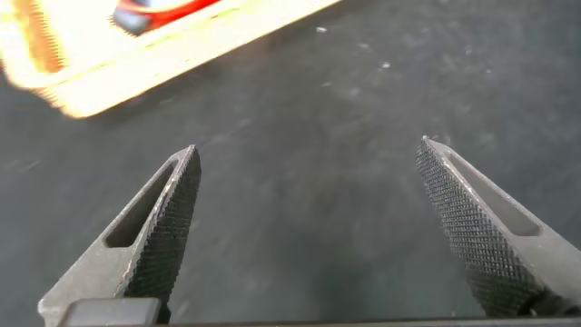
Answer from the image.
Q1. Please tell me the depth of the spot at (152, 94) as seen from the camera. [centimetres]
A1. Roughly 34.5 centimetres from the viewpoint.

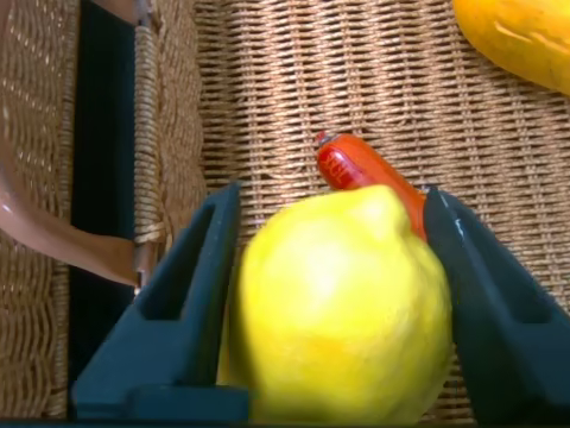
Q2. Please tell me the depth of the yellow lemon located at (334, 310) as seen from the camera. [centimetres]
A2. Roughly 9.1 centimetres from the viewpoint.

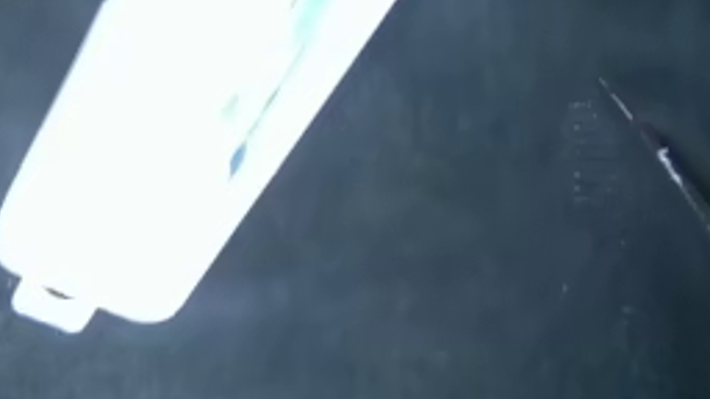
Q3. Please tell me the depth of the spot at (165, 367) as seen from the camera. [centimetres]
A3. Roughly 18.5 centimetres from the viewpoint.

